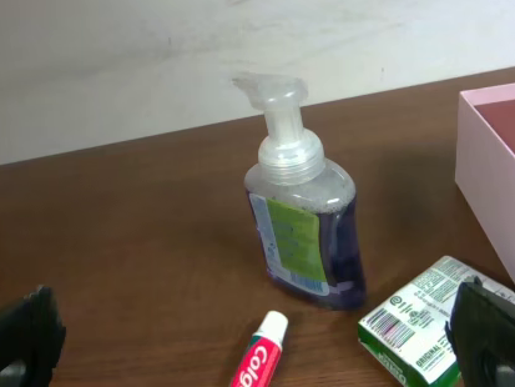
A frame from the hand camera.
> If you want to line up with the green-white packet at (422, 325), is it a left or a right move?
right
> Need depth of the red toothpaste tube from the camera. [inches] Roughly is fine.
10 inches
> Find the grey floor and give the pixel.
no grey floor visible
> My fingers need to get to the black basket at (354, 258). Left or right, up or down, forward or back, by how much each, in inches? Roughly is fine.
can't see any black basket
